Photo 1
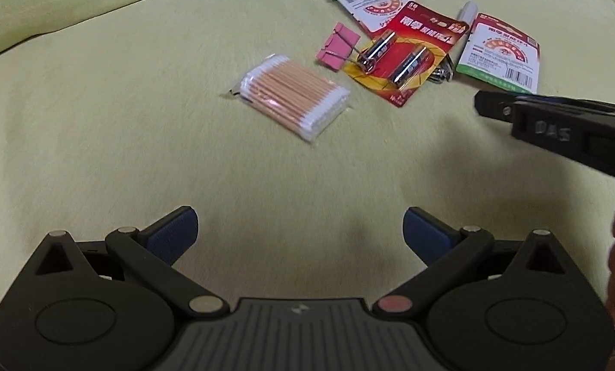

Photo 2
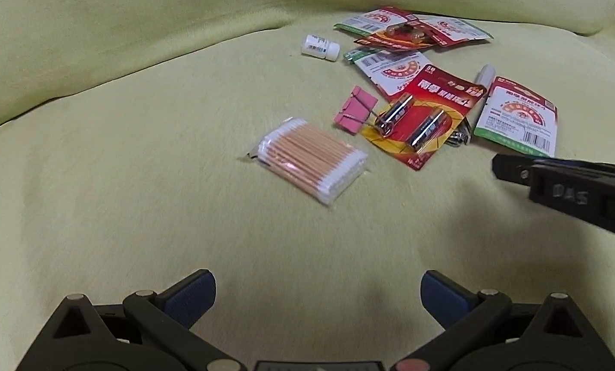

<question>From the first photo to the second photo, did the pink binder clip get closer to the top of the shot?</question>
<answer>no</answer>
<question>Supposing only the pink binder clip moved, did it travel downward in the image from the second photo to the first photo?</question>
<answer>no</answer>
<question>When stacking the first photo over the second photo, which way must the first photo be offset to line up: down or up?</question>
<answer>down</answer>
